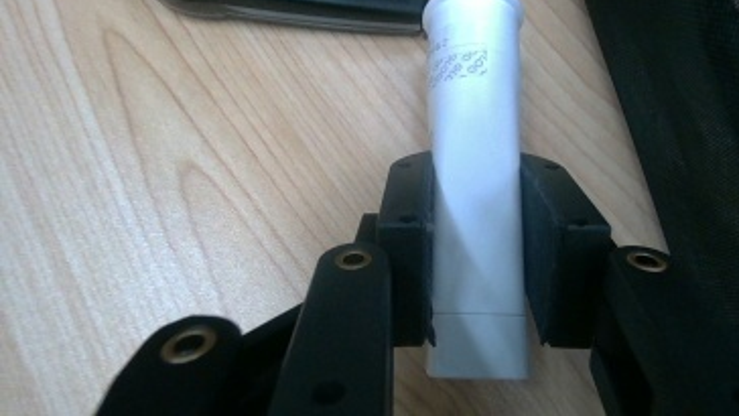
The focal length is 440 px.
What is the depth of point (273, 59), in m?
0.126
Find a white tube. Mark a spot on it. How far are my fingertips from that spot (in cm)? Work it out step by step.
Where the fingertips would meet: pixel (464, 205), depth ≈ 11.2 cm
White tube: pixel (474, 15), depth ≈ 9.5 cm
Ahead = object depth - fingertip depth = 9.5 - 11.2 = -1.7 cm
Right of the fingertips ≈ 0.1 cm
Down from the fingertips ≈ -4.2 cm
Straight-line distance = √(ahead² + right² + down²) = √((-1.7)² + 0.1² + (-4.2)²) = 4.5 cm
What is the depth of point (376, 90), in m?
0.126
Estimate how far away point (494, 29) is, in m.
0.095
